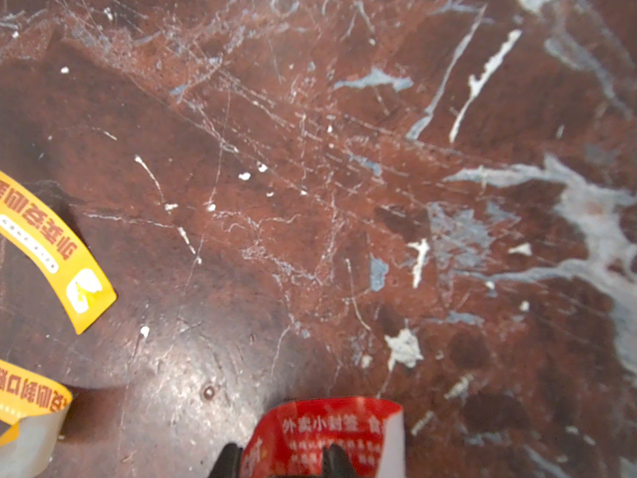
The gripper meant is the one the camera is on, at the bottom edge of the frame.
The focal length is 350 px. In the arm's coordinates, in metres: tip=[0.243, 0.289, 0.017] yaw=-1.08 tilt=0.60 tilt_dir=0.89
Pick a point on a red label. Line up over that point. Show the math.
Red label: at (326, 426)
Where the gripper would land: (289, 447)
Error right in the image ~ 0.010 m
Error up in the image ~ 0.006 m
Image right, in the arm's axes = (cos(yaw), sin(yaw)) = (cos(-1.08), sin(-1.08)) = (0.471, -0.882)
Image up, in the arm's axes = (-sin(yaw), cos(yaw)) = (0.882, 0.471)
Move = error right * image right + error up * image up = 0.010 * (0.471, -0.882) + 0.006 * (0.882, 0.471) = (0.010, -0.006) m
Target = tip + move = (0.243, 0.289) + (0.010, -0.006) = (0.253, 0.283) m
Distance to move = sqrt(0.010**2 + (-0.006)**2) = 0.012 m
Already lined up (within 0.02 m)? 0.012 < 0.02, so yes
